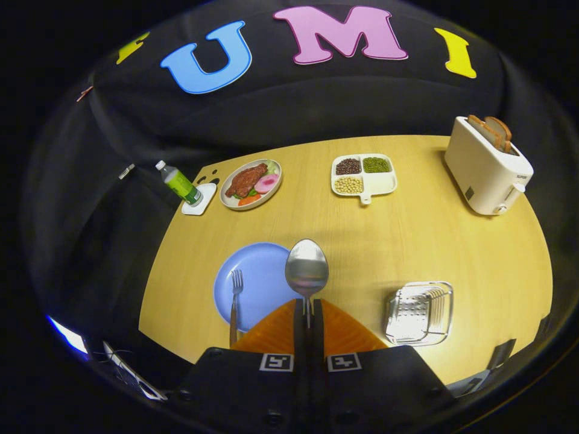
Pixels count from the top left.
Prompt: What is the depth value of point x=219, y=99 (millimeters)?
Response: 561

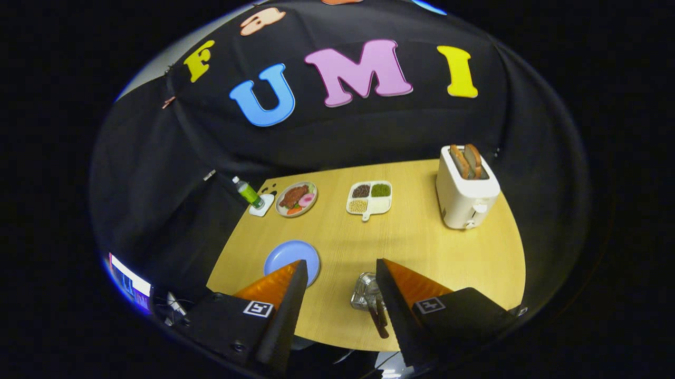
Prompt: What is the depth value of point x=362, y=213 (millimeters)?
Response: 568

